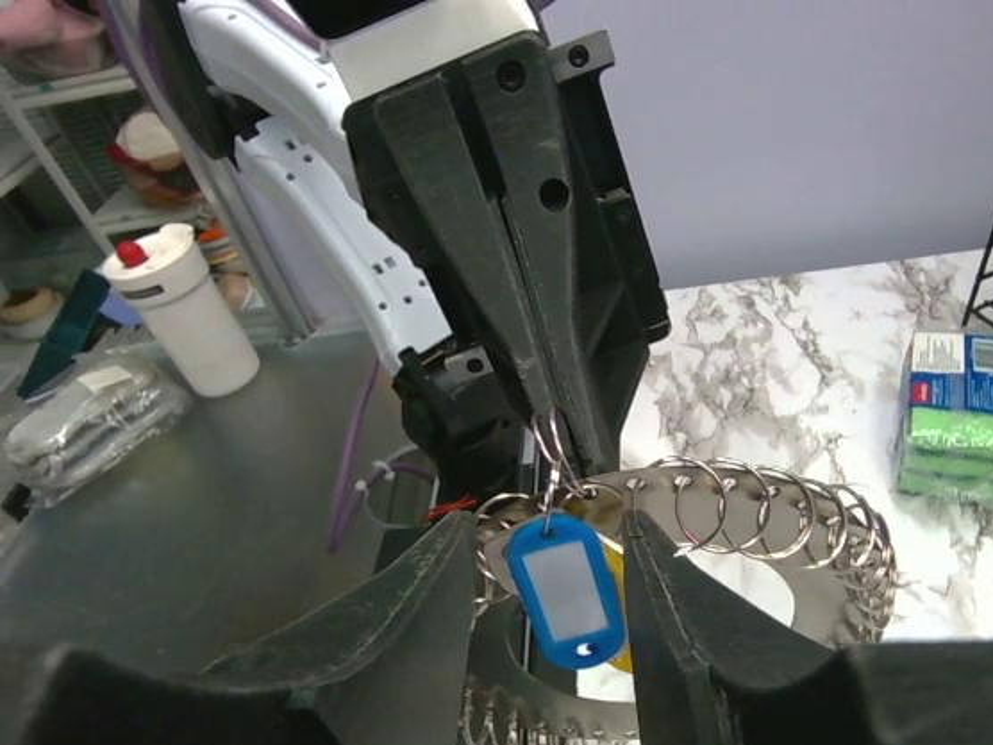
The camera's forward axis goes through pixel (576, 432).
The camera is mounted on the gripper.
1. Where would the blue tag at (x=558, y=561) be in the camera's coordinate system (x right, y down, z forward)? Give x, y, z in cm.
[-0.4, 2.9, 15.7]
2. x, y, z in cm of the green sponge pack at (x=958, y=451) relative to the camera (x right, y down, z forward)?
[26.5, 1.3, 48.4]
